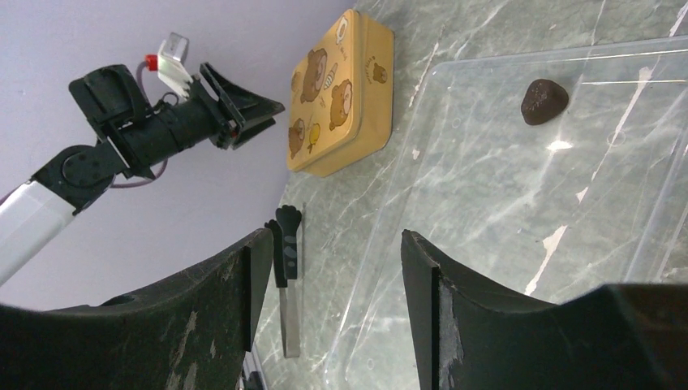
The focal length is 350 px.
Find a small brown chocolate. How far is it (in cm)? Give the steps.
Pixel: (545, 99)
Endpoints: (528, 88), (555, 115)
Span in pixels = sqrt((555 - 528)^2 + (115 - 88)^2) = 38 px
Physical span: about 2.8 cm
Distance from the camera = focal length * physical span / span in pixels = 350 * 2.8 / 38 = 25.8 cm
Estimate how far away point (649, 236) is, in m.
0.202
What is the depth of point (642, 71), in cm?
22.4
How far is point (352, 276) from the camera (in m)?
0.438
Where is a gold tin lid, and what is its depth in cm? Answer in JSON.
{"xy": [325, 113], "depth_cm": 46.2}
